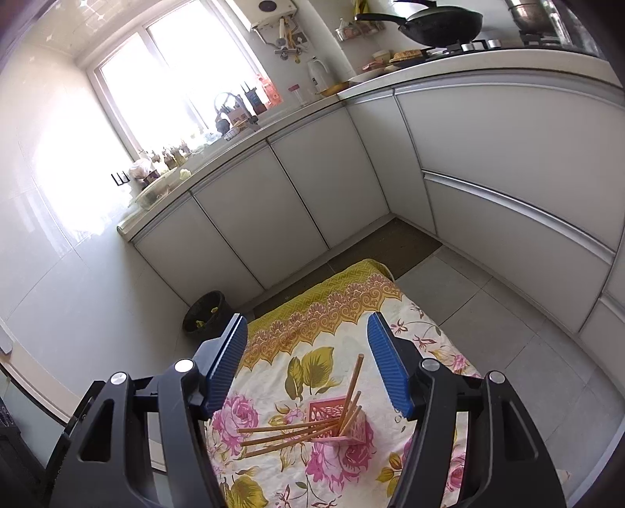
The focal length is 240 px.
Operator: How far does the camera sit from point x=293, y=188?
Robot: Approximately 107.5 centimetres.
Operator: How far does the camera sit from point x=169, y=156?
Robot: Approximately 129.5 centimetres.
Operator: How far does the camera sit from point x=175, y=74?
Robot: Approximately 112.0 centimetres.
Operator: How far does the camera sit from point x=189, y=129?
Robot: Approximately 132.2 centimetres.
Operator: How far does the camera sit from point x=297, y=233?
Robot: Approximately 118.0 centimetres.
